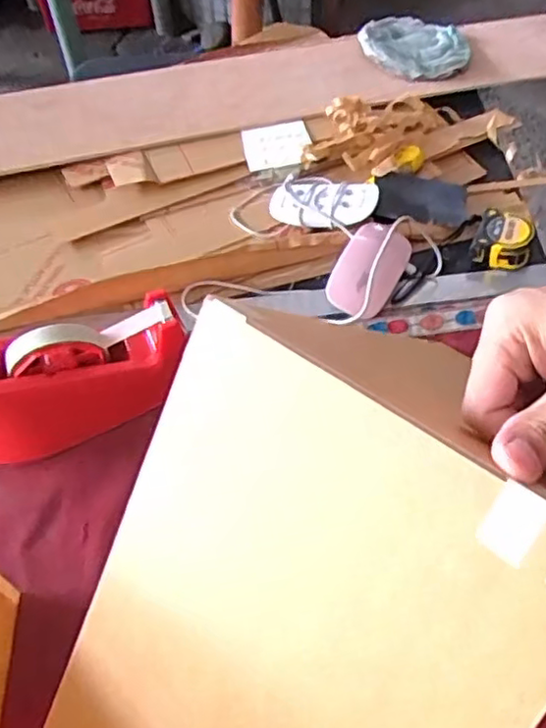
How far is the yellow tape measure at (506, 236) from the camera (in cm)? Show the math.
Opposite edges: (472, 240), (534, 239)
Physical size: about 7.1 cm
Apparent size = sqrt((534 - 472)^2 + (240 - 239)^2) = 62 px
Focal length: about 650 px
Distance = focal length * physical size / apparent size = 650 * 7.1 / 62 = 74.4 cm
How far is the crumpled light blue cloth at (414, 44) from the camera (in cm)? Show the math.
Opposite edges: (356, 35), (470, 59)
Physical size: about 17.6 cm
Apparent size = sqrt((470 - 356)^2 + (59 - 35)^2) = 116 px
Distance = focal length * physical size / apparent size = 650 * 17.6 / 116 = 98.6 cm
